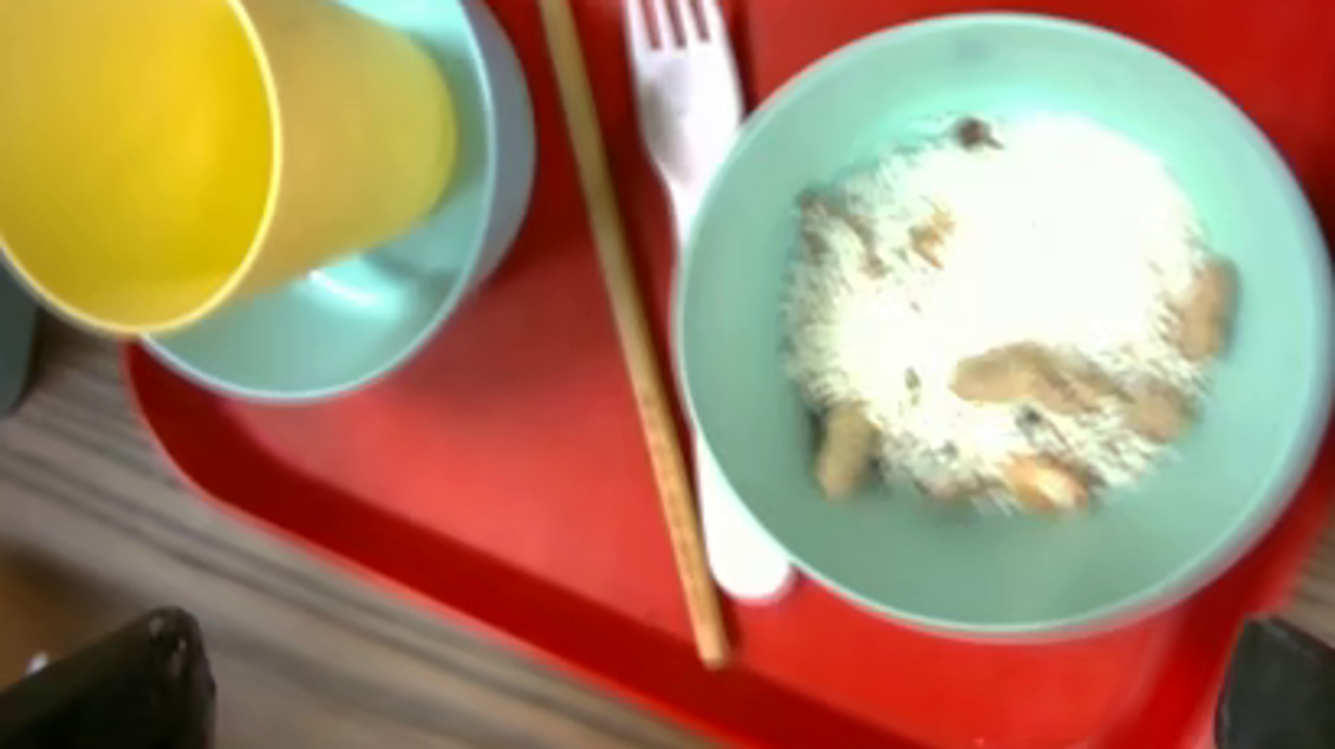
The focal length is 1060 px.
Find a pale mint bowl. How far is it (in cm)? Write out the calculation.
Pixel: (988, 574)
Endpoints: (1006, 14), (1006, 636)
Apparent size = 636 - 14 = 622 px
Physical size ≈ 12.4 cm
Depth = focal length * physical size / apparent size = 1060 * 12.4 / 622 = 21.1 cm
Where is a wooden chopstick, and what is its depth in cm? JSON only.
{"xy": [633, 327], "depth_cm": 26.1}
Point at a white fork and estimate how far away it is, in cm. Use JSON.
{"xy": [691, 99], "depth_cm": 24.8}
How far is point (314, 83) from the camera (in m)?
0.20
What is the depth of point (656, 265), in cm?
26.3
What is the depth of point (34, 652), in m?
0.35
